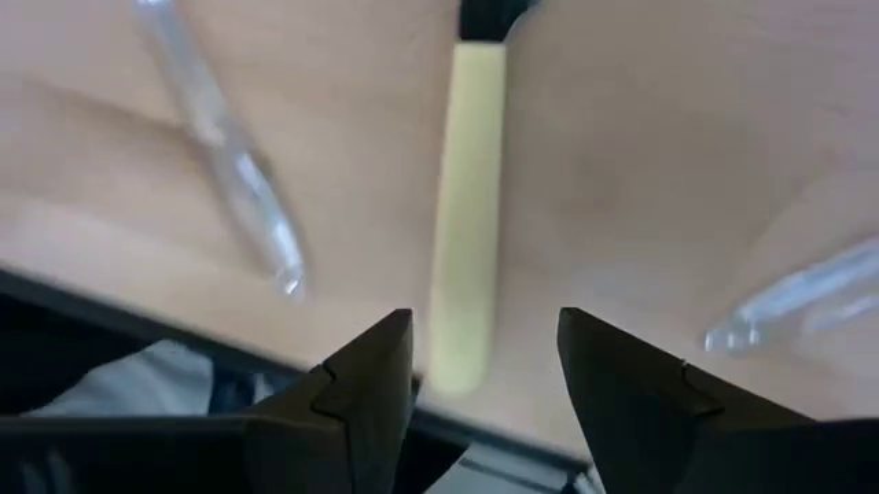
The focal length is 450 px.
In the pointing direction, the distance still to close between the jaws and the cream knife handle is 2.4 centimetres.
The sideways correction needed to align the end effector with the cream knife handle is 0.4 centimetres left.
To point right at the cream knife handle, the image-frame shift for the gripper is up.
